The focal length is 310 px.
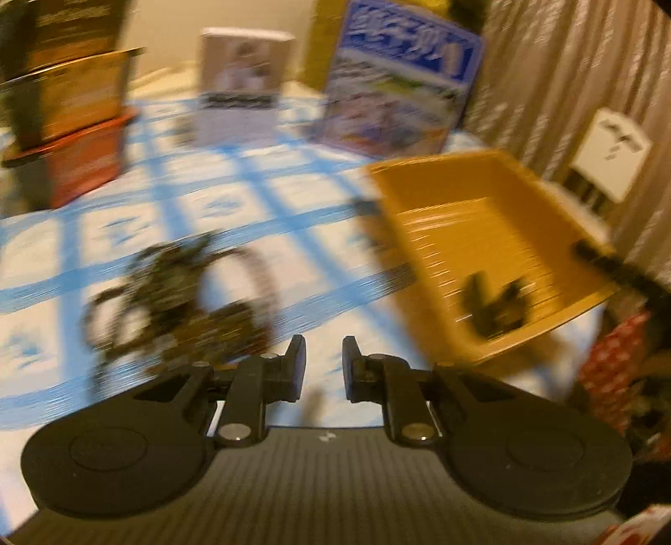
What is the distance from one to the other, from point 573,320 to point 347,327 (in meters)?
0.323

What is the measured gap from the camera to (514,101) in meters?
1.384

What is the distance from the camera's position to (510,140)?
1509 mm

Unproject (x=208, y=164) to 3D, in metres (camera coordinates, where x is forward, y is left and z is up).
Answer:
(0.393, 0.163, 0.140)

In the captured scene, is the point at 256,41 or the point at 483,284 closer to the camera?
the point at 483,284

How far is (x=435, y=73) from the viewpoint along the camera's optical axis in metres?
0.406

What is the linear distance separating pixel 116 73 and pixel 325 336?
1.178 feet

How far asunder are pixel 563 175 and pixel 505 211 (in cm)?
134.7

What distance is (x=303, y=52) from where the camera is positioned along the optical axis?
110.3cm

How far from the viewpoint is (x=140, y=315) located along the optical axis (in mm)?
205

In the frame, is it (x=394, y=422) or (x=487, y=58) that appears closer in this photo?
(x=394, y=422)

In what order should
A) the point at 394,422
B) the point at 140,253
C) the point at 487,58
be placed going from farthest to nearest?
the point at 487,58
the point at 140,253
the point at 394,422

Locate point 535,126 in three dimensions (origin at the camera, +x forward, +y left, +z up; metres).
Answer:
(1.289, -1.129, 0.752)

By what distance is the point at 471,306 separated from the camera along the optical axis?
10.62 inches

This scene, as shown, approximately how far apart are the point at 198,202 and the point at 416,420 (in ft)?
1.071

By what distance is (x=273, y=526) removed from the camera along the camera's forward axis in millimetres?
35

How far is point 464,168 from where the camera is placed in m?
0.375
